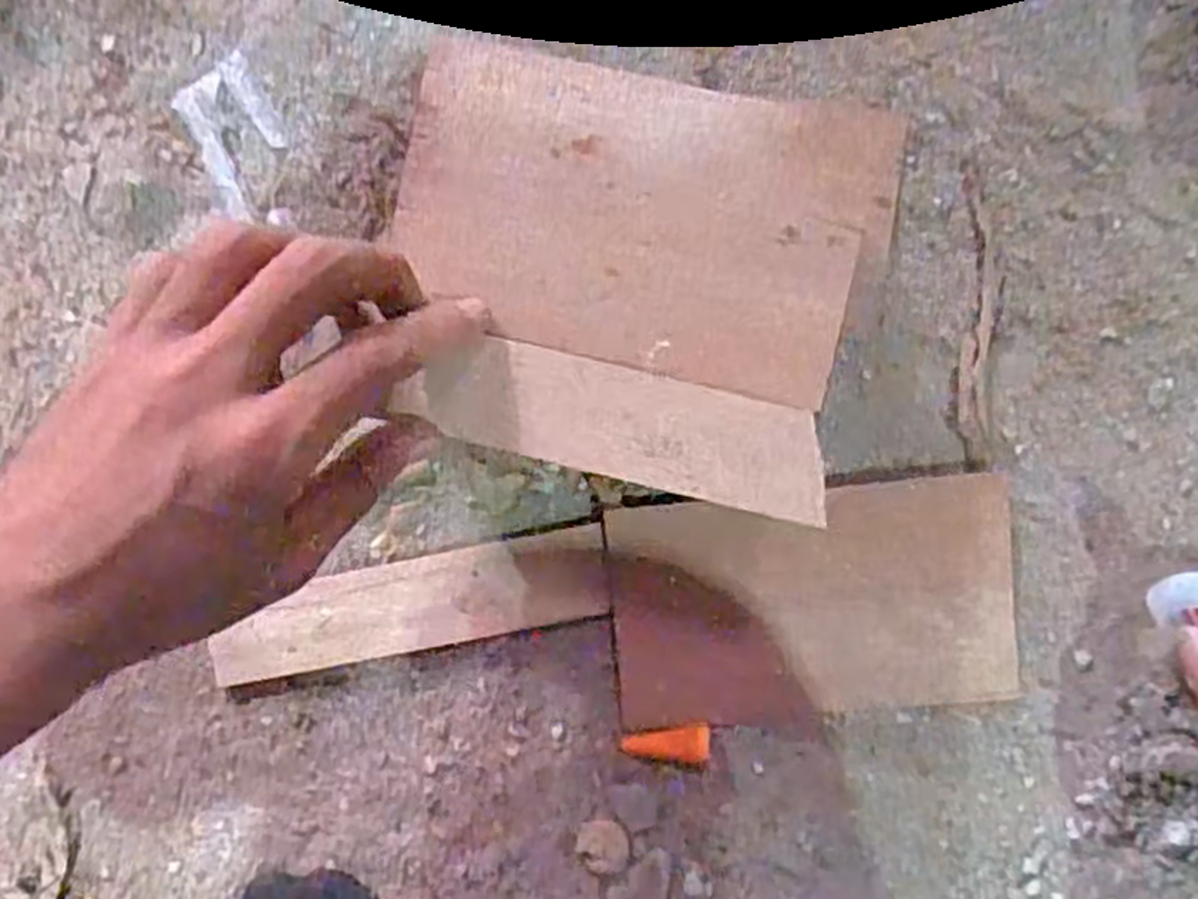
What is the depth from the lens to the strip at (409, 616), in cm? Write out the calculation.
Opposite edges: (208, 646), (605, 566)
Real size across the line of sight ≈ 16.1 cm
Apparent size = √((605 − 208)² + (646 − 566)²) = 405 px
Focal length ≈ 980 px
Depth = focal length × real size / apparent size = 980 × 16.1 / 405 = 39.0 cm
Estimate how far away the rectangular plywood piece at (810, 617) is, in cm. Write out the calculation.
Opposite edges: (612, 625), (1014, 583)
Real size across the line of sight ≈ 15.7 cm
Apparent size = √((1014 − 612)² + (625 − 583)²) = 404 px
Depth = focal length × real size / apparent size = 980 × 15.7 / 404 = 38.1 cm
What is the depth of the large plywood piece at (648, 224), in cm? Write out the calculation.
Opposite edges: (411, 140), (889, 244)
Real size across the line of sight ≈ 15.3 cm
Apparent size = √((889 − 411)² + (244 − 140)²) = 489 px
Depth = focal length × real size / apparent size = 980 × 15.3 / 489 = 30.7 cm
